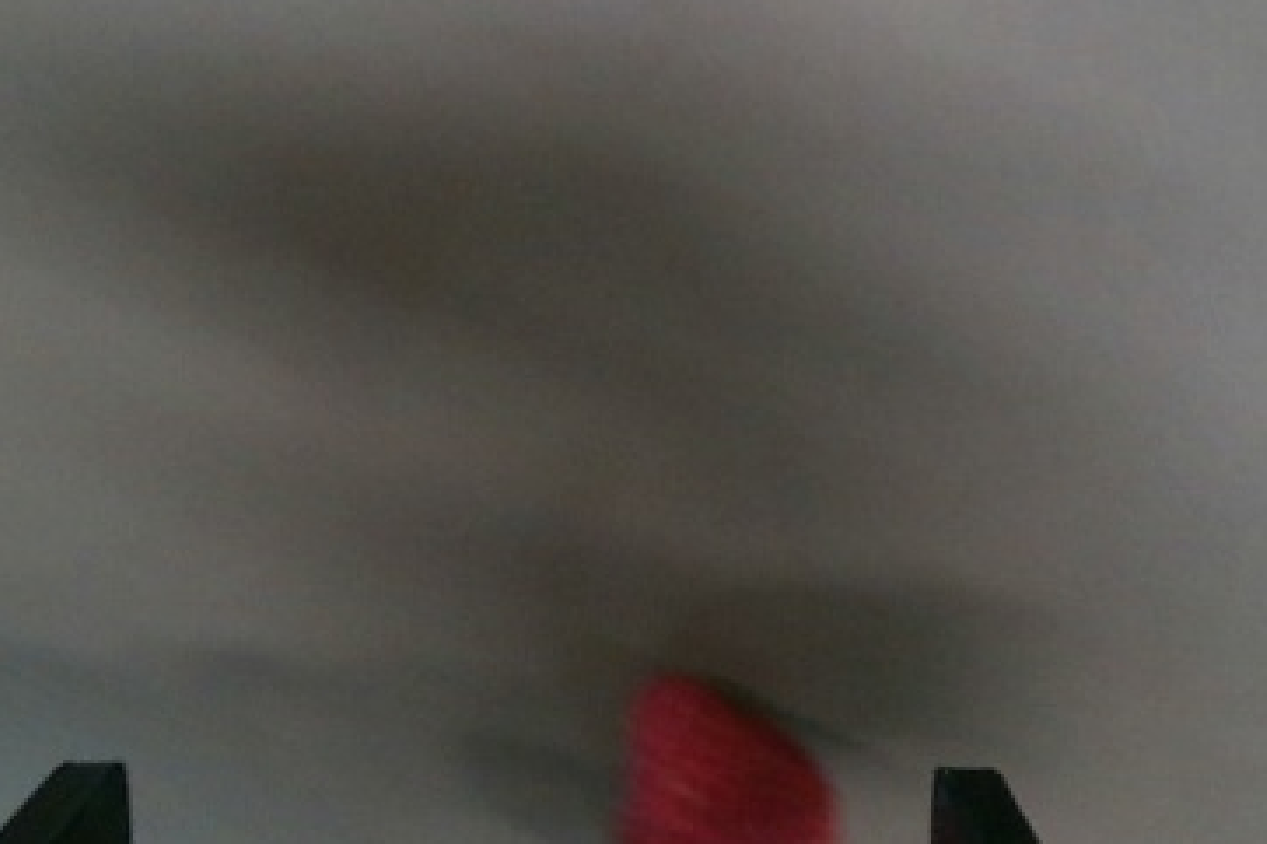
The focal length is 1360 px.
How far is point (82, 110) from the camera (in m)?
0.158
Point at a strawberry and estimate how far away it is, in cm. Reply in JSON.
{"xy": [722, 824], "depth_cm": 18.3}
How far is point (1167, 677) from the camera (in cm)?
20.0
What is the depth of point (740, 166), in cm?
16.8
